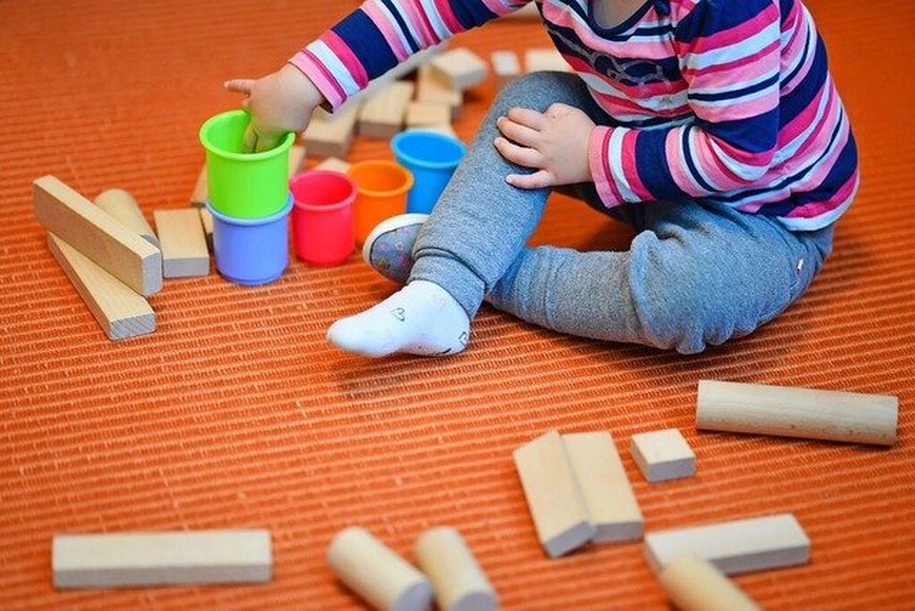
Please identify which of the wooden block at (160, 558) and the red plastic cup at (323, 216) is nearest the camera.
Should be the wooden block.

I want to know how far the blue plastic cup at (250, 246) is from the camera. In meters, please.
1.649 m.

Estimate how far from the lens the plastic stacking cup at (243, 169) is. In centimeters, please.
Somewhere near 159.5 cm.

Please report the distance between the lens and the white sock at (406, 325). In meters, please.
Looks like 1.544 m.

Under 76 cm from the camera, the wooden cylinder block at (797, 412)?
No

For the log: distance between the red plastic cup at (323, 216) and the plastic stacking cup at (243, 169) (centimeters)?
That's roughly 11.2 cm.

